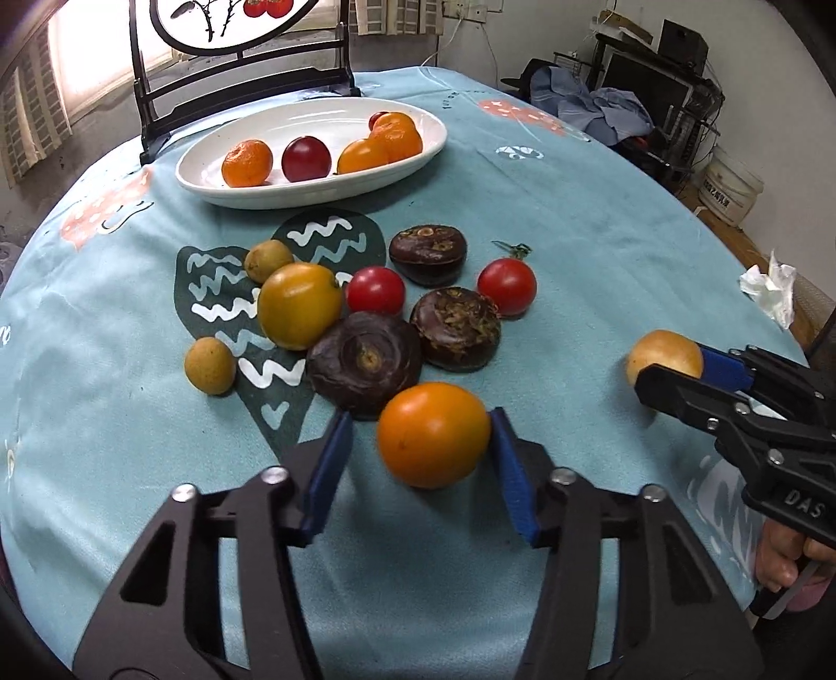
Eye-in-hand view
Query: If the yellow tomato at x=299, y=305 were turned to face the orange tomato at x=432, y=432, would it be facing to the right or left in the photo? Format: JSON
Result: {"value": "right"}
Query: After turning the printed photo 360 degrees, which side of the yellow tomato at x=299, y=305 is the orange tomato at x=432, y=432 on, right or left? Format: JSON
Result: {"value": "right"}
